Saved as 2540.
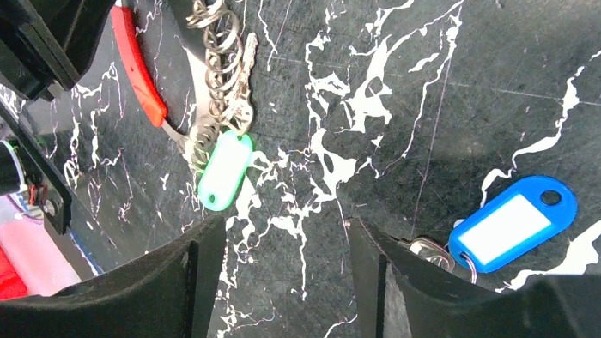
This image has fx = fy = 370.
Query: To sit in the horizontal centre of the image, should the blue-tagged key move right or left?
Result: left
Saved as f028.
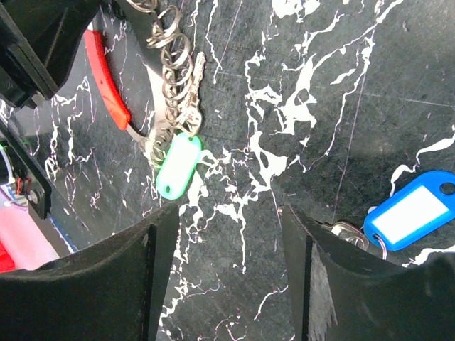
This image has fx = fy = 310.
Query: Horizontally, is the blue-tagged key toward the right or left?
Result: right
